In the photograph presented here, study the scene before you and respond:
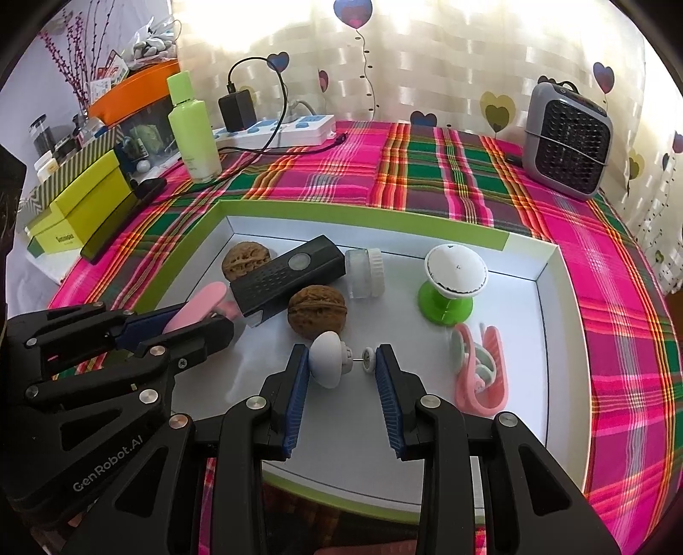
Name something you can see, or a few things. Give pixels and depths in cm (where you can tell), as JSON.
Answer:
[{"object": "pink clip", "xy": [482, 371], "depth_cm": 10.4}, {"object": "green-and-white knob", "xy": [452, 278], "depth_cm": 11.6}, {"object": "black remote", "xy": [290, 278], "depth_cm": 13.8}, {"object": "thin pin", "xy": [326, 358], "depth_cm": 10.9}, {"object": "small clear jar", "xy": [363, 273]}]

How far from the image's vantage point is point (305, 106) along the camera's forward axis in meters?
0.41

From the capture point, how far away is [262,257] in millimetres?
154

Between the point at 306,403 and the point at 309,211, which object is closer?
the point at 306,403

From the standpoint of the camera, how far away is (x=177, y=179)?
31.8cm

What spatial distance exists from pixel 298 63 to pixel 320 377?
51.3cm

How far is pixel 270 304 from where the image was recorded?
0.13 m

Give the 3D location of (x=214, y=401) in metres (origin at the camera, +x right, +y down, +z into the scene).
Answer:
(-0.067, 0.062, 0.120)

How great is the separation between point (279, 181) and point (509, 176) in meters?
0.27

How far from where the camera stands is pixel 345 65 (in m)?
0.32

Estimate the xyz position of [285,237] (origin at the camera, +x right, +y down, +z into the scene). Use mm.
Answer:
(-39, -36, 187)

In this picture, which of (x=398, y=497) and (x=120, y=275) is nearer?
(x=398, y=497)

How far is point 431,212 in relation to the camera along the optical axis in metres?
0.20

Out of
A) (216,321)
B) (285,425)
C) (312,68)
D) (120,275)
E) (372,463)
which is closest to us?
(285,425)

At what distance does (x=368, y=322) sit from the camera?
14.3 centimetres

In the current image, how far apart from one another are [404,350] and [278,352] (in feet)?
0.22

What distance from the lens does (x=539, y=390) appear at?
4.04 inches

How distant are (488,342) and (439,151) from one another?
0.864ft
